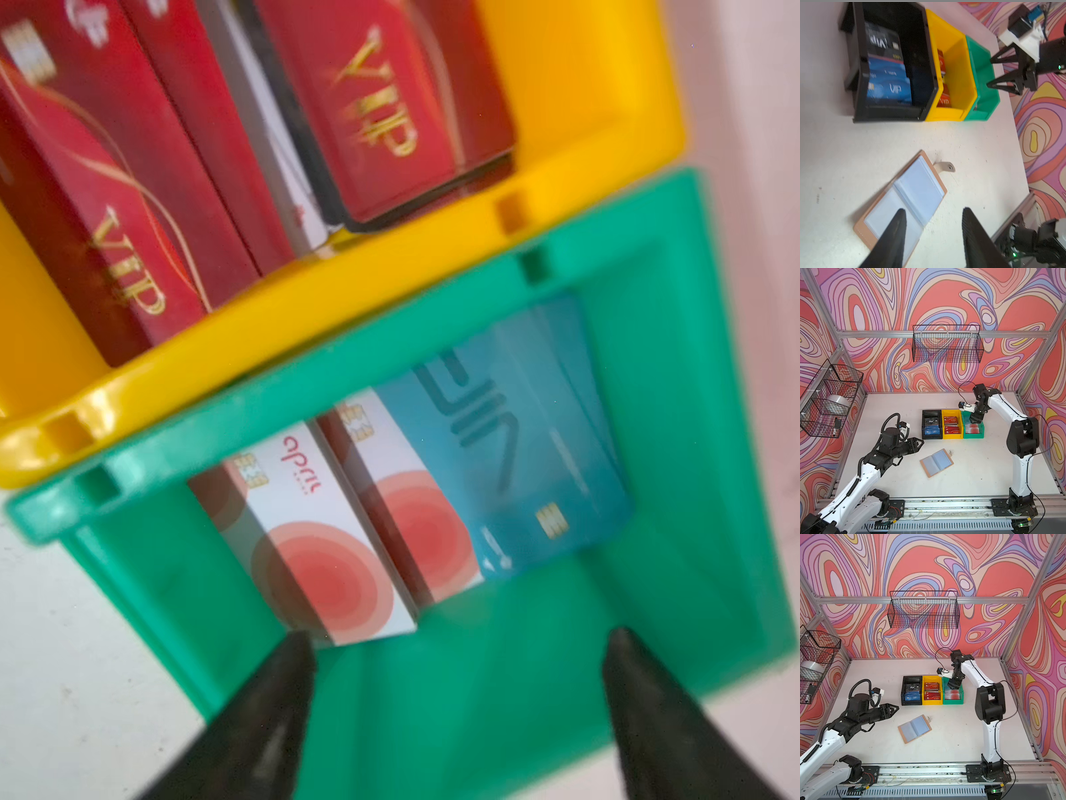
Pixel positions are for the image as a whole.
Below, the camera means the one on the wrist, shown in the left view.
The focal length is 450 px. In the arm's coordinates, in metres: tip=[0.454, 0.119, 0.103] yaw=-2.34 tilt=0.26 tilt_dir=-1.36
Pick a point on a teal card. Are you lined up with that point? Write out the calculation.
Teal card: at (510, 451)
Spot straight below the gripper: (428, 499)
Gap right in the picture ~ 0.027 m
Gap up in the picture ~ 0.019 m
Picture right, in the arm's axes = (cos(yaw), sin(yaw)) = (cos(-2.34), sin(-2.34)) = (-0.696, -0.718)
Picture up, in the arm's axes = (-sin(yaw), cos(yaw)) = (0.718, -0.696)
Move = gap right * picture right + gap up * picture up = 0.027 * (-0.696, -0.718) + 0.019 * (0.718, -0.696) = (-0.005, -0.033) m
New position = tip + move = (0.454, 0.119) + (-0.005, -0.033) = (0.449, 0.086) m
Length of the move = sqrt((-0.005)**2 + (-0.033)**2) = 0.033 m
Lined up (within 0.02 m)? 0.033 >= 0.02, so no
